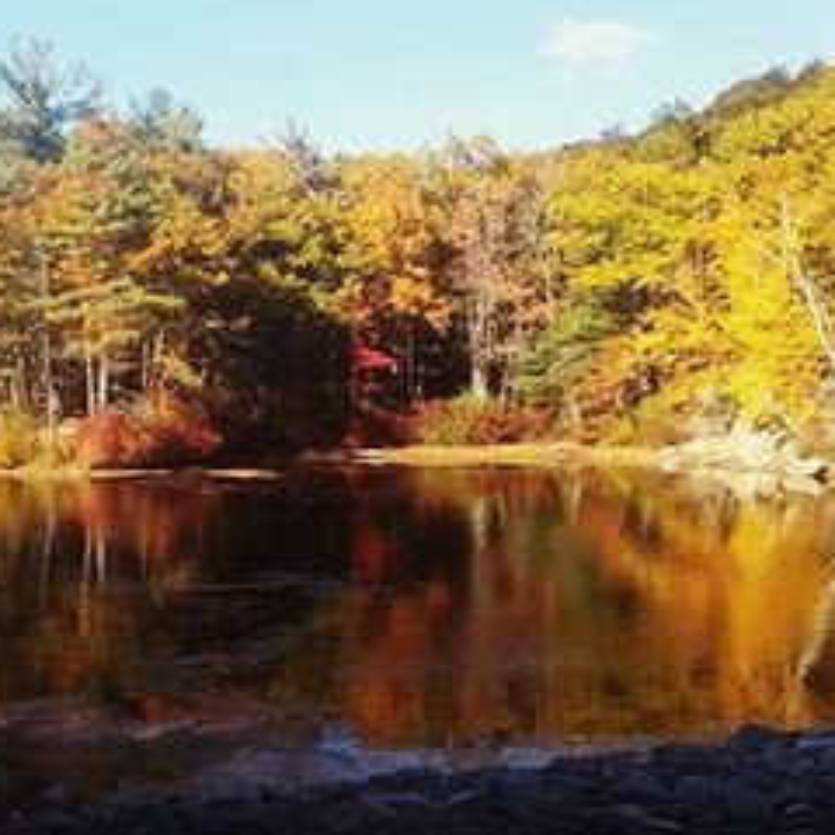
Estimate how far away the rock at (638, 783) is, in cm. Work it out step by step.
Opposite edges: (611, 785), (665, 792)
Physical span ≈ 33.3 cm
Span in the image = √((665 − 611)² + (792 − 785)²) = 54 px
Focal length ≈ 1460 px
Distance from the camera = focal length × physical span ÷ span in the image = 1460 × 33.3 ÷ 54 = 900.3 cm
